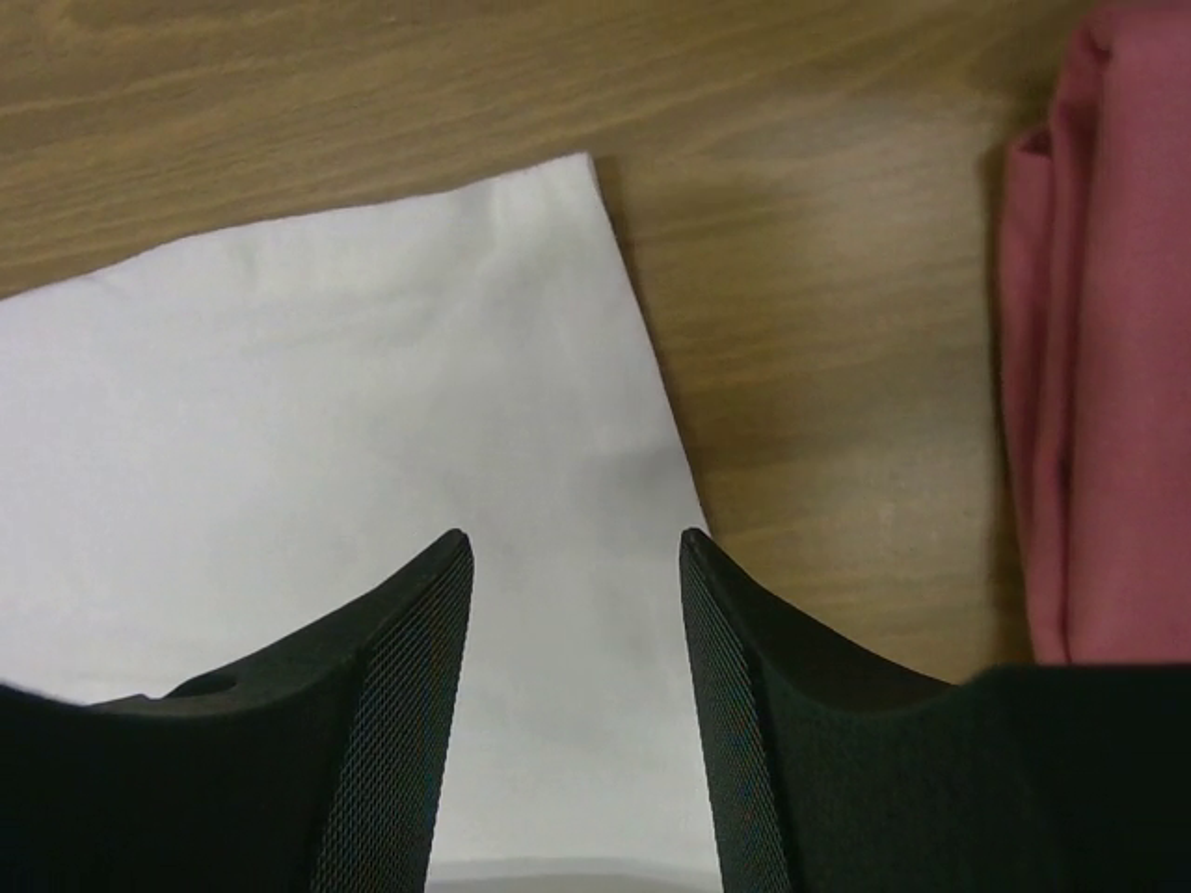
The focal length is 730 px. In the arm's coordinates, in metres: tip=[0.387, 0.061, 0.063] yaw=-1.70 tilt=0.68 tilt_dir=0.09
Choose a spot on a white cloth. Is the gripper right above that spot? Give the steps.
White cloth: pixel (250, 413)
Spot straight below the gripper: (611, 484)
Gap right in the image ≈ -0.106 m
Gap up in the image ≈ 0.017 m
Image right, in the arm's axes = (cos(yaw), sin(yaw)) = (cos(-1.70), sin(-1.70)) = (-0.129, -0.992)
Image up, in the arm's axes = (-sin(yaw), cos(yaw)) = (0.992, -0.129)
Move = gap right * image right + gap up * image up = -0.106 * (-0.129, -0.992) + 0.017 * (0.992, -0.129) = (0.031, 0.103) m
Goal = tip + move = (0.387, 0.061) + (0.031, 0.103) = (0.418, 0.164) m
Distance to move = sqrt(0.031^2 + 0.103^2) = 0.108 m
Lined up (within 0.02 m)? 0.108 >= 0.02, so no
